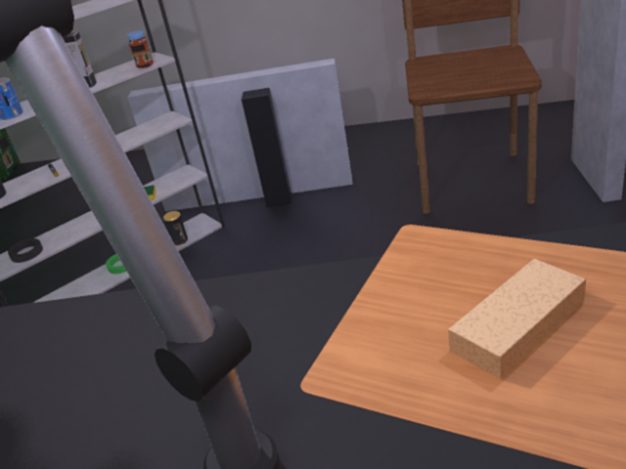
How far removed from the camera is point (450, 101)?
2205 mm

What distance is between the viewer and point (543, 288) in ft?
2.452

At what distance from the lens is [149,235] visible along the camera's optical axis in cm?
49.2

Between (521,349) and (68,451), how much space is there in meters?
0.495

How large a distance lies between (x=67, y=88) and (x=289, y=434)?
0.404 meters

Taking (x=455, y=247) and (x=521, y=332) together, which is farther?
(x=455, y=247)

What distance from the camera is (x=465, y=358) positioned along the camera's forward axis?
71.9 centimetres

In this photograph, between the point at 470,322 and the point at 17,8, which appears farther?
the point at 470,322

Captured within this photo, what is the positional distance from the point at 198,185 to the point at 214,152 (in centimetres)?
16.8

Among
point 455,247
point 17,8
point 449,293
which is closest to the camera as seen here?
point 17,8

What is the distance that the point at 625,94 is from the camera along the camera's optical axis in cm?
211.4

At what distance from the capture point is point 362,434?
2.165 ft

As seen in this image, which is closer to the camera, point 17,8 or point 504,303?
point 17,8

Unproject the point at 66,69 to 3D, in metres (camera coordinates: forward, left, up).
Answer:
(0.452, 0.169, 0.113)

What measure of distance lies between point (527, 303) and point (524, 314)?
0.061 feet

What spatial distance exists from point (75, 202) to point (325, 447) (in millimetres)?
2625

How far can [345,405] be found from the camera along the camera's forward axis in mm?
695

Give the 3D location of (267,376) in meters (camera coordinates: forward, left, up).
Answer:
(0.749, 0.052, -0.162)

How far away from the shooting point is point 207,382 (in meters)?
0.518

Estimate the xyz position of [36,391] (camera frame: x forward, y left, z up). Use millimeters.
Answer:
(791, 332, -189)

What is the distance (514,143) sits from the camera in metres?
2.687

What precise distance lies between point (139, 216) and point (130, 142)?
1.899 meters

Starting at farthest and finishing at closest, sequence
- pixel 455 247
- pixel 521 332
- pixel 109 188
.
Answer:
1. pixel 455 247
2. pixel 521 332
3. pixel 109 188
